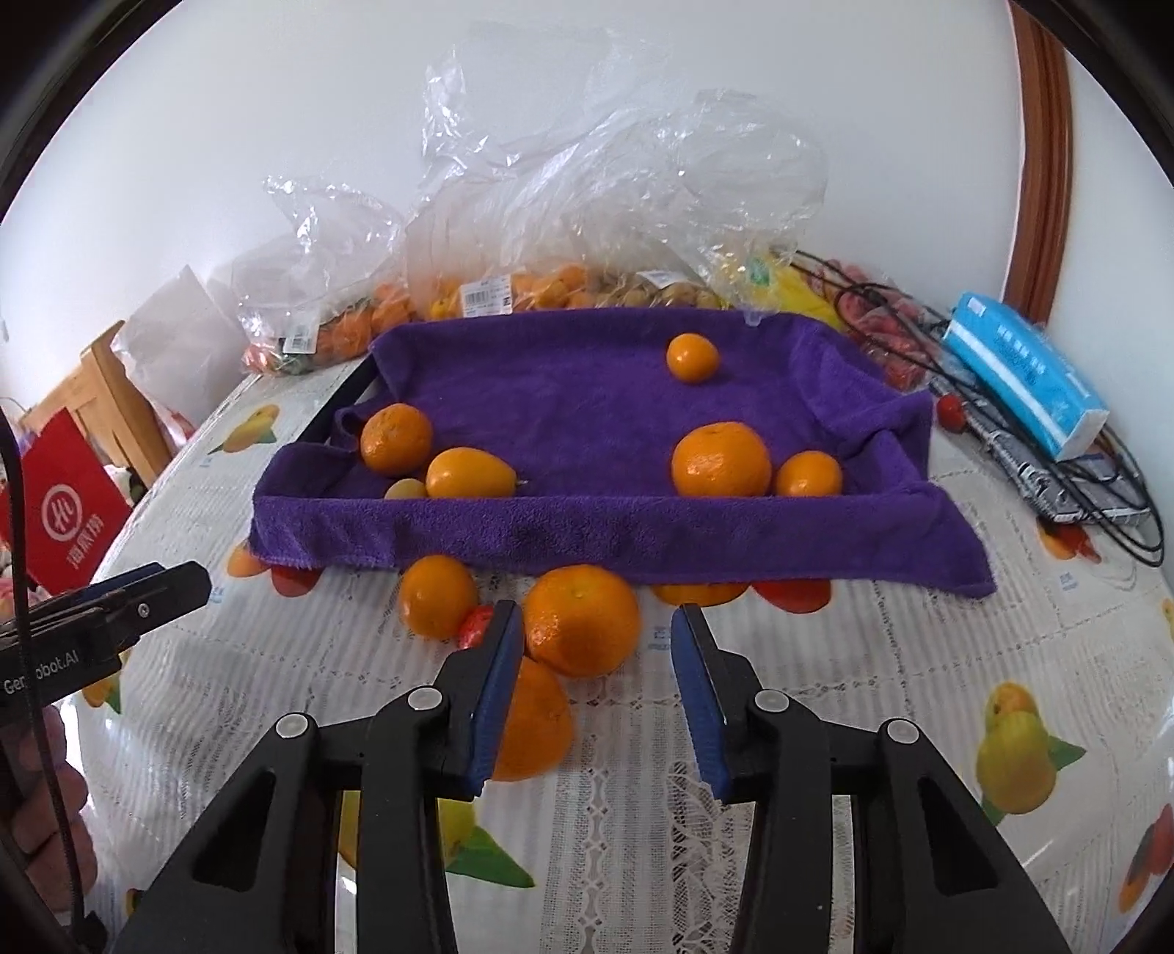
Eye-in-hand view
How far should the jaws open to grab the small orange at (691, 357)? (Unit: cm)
4
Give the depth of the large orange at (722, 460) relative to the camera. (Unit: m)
0.18
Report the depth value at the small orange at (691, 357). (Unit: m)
0.27
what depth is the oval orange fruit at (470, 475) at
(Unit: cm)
20
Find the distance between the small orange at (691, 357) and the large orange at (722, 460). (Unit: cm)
12
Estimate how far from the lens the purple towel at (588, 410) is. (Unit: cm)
27
